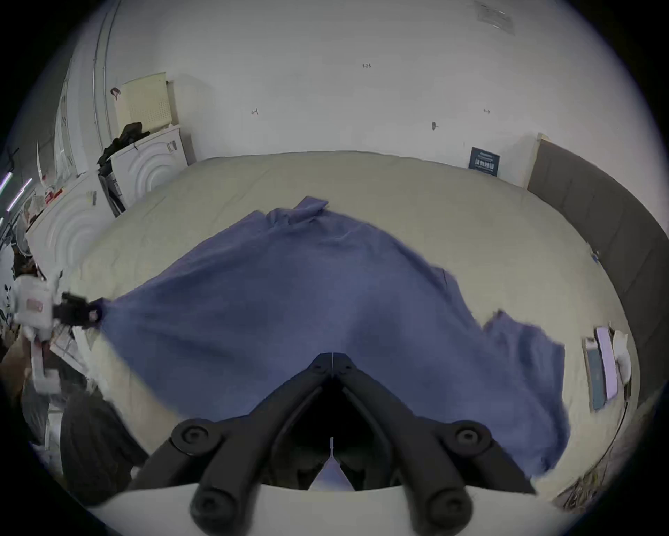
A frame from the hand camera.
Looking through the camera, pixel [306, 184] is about 50.8 cm away.
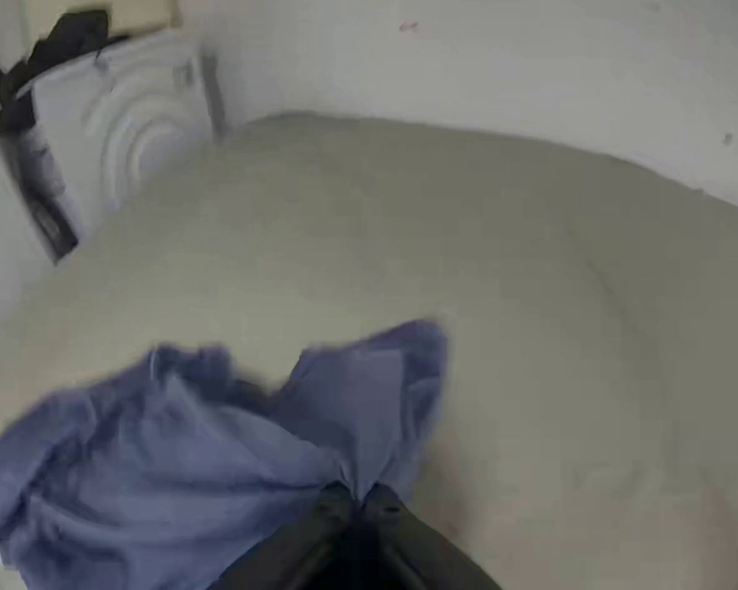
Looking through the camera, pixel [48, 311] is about 37.4 cm away.
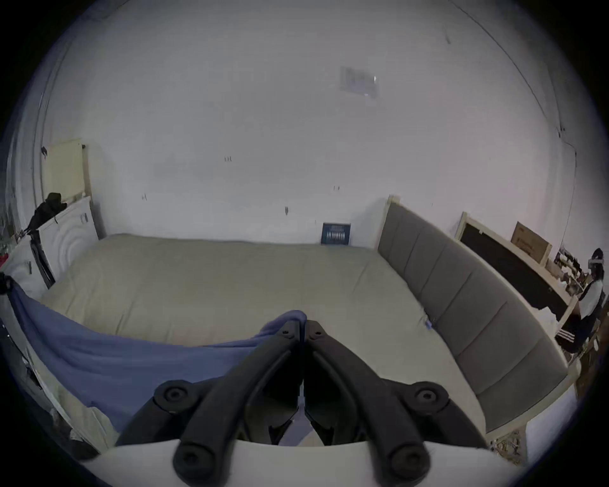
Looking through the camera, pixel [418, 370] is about 37.3 cm away.
